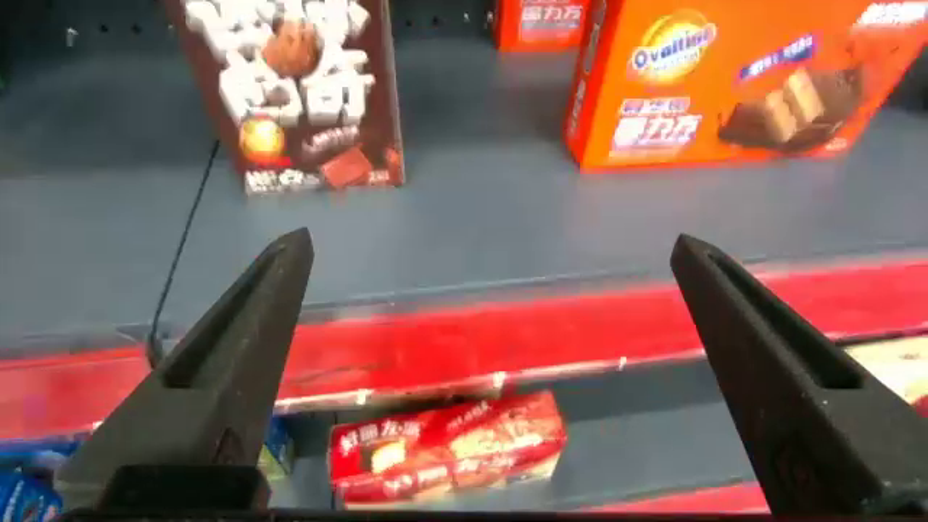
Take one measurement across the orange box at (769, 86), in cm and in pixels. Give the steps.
Physical span ≈ 17.9 cm
Edge pixels: (573, 86), (895, 86)
Span in pixels = 895 − 573 = 322 px
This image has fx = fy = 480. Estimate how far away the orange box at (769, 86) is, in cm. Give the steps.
Distance = focal length × physical span / span in pixels = 480 × 17.9 / 322 = 26.7 cm
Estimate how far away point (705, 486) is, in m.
0.552
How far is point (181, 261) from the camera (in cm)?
23.9
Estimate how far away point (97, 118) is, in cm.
32.3
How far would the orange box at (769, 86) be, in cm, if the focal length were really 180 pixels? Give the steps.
Distance = focal length × physical span / span in pixels = 180 × 17.9 / 322 = 10.0 cm
